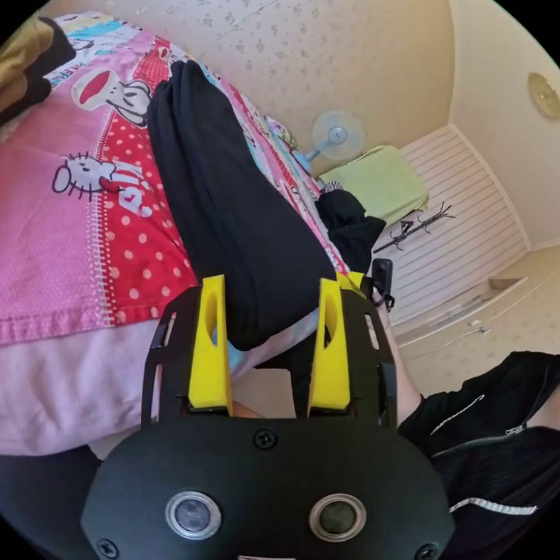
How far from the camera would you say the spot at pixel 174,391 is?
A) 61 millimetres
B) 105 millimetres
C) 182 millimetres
A
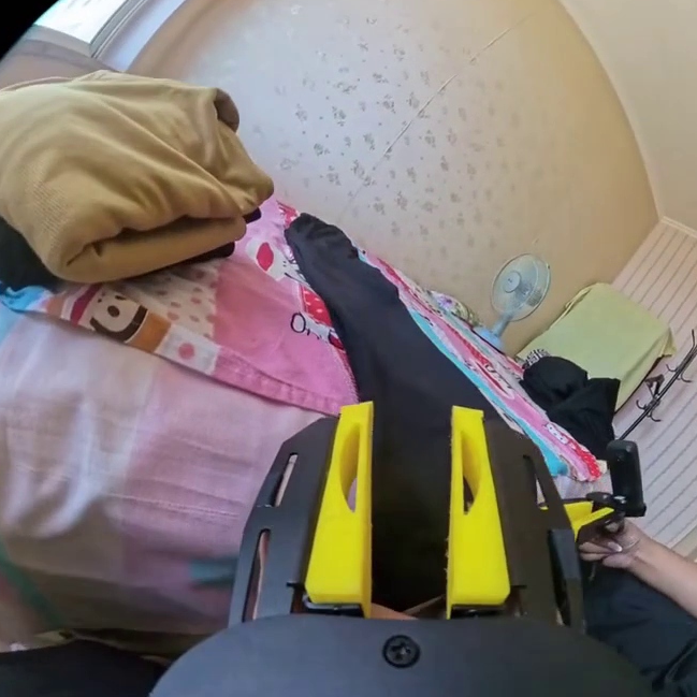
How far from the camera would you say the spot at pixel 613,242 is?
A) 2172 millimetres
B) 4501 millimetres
A
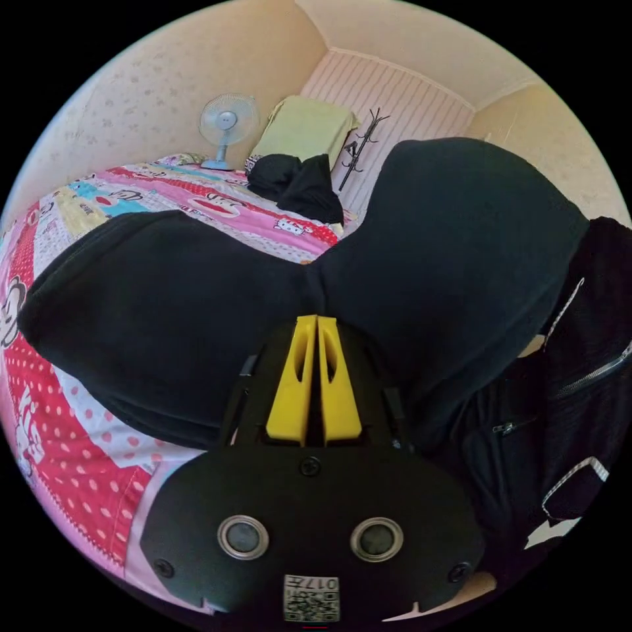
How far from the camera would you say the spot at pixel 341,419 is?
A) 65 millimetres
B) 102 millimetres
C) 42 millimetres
A
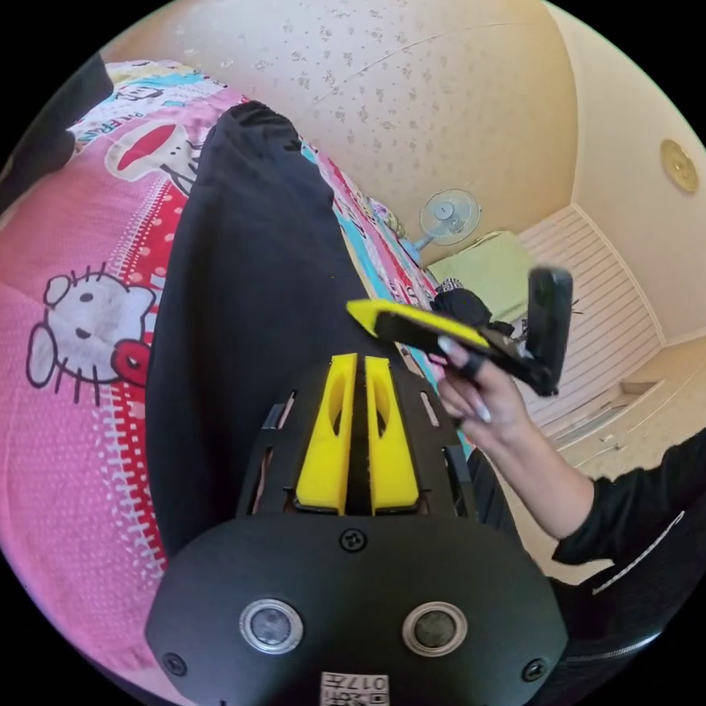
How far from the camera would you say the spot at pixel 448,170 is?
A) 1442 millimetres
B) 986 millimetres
A
